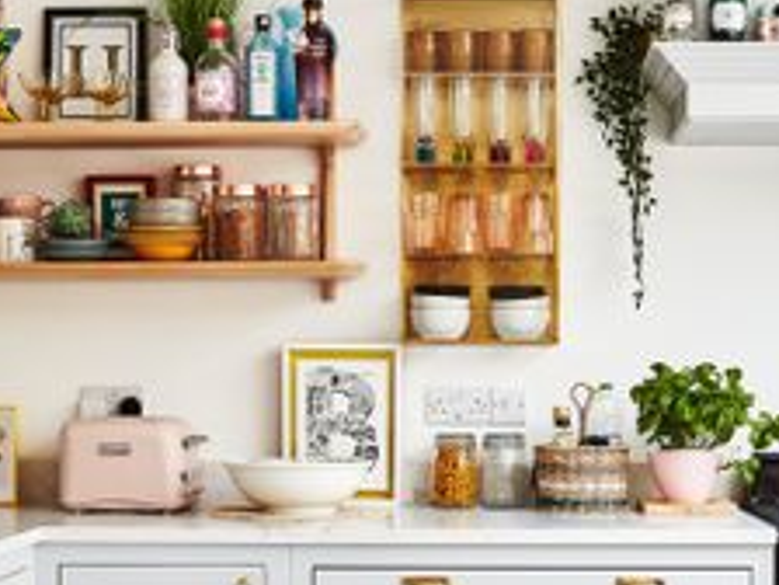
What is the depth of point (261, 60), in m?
3.96
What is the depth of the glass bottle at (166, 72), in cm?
396.5
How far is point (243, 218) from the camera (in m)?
4.00
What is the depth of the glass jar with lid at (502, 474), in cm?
407.0
